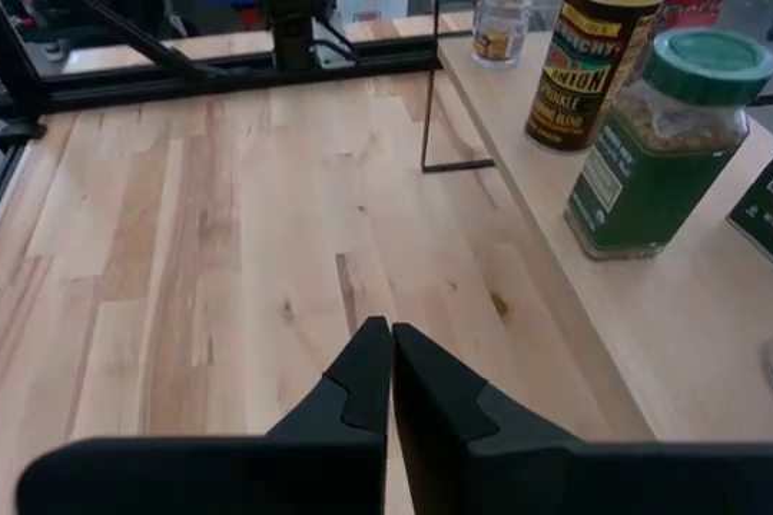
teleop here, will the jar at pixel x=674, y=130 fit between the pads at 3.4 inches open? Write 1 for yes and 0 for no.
1
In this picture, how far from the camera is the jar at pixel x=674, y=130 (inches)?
The z-distance from the camera to the jar at pixel x=674, y=130 is 7.5 inches.
